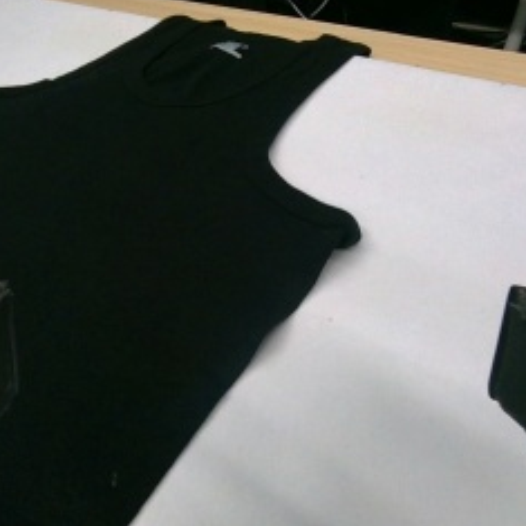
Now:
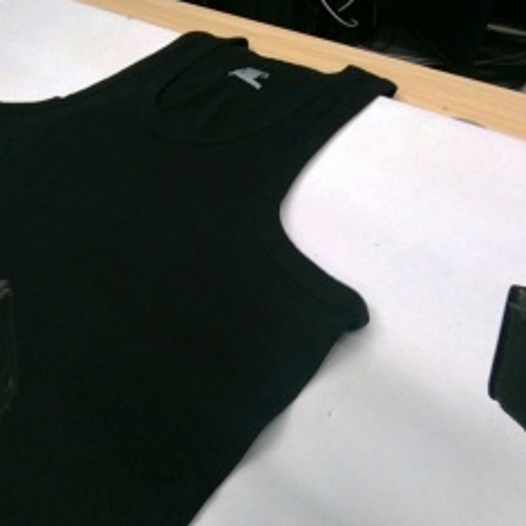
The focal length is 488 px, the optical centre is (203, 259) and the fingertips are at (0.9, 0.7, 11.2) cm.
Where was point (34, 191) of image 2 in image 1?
[30, 158]
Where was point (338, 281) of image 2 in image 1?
[328, 205]
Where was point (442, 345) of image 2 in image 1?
[432, 253]
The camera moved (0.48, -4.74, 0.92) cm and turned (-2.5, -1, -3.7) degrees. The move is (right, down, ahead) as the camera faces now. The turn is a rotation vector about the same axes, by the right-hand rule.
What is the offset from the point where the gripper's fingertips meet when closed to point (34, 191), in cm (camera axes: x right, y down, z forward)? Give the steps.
Same point in image 1: (30, 158)
Lens distortion: small
With the camera's turn undone = (30, 158) rotated by (2.5, 1, 3.7) degrees = (45, 125)
Parallax in y = 125 - 191 = -66 px
Pixels from centre = 125 - 259 = -134 px
Depth = (focal length * move down - pixels from centre * move ahead) / parallax = (488 * (-4.74) - (-134) * 0.92) / (-66) = (-2313.12 - (-123.28)) / (-66) = -2189.84 / (-66) = 33.2 cm
Right of the camera = (x - centre x) * depth / focal length = (34 - 203) * 33.2 / 488 = -11.5 cm
Down from the camera = (y - centre y) * depth / focal length = (191 - 259) * 33.2 / 488 = -4.6 cm
Offset = (right, down, depth) - fingertips = (-11.5, -4.6, 33.2) - (0.9, 0.7, 11.2) = (-12.4, -5.3, 22.0) cm
Between the fingers? no
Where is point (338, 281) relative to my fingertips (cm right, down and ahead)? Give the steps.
Same point in image 1: (328, 205)
Lens distortion: small
With the camera's turn undone = (328, 205) rotated by (2.5, 1, 3.7) degrees = (342, 192)
Parallax in y = 192 - 281 = -89 px
Pixels from centre = 192 - 259 = -67 px
Depth = (focal length * move down - pixels from centre * move ahead) / parallax = (488 * (-4.74) - (-67) * 0.92) / (-89) = (-2313.12 - (-61.64)) / (-89) = -2251.48 / (-89) = 25.3 cm
Right of the camera = (x - centre x) * depth / focal length = (338 - 203) * 25.3 / 488 = 7.0 cm
Down from the camera = (y - centre y) * depth / focal length = (281 - 259) * 25.3 / 488 = 1.1 cm
Offset = (right, down, depth) - fingertips = (7.0, 1.1, 25.3) - (0.9, 0.7, 11.2) = (6.1, 0.4, 14.1) cm
Between the fingers? no
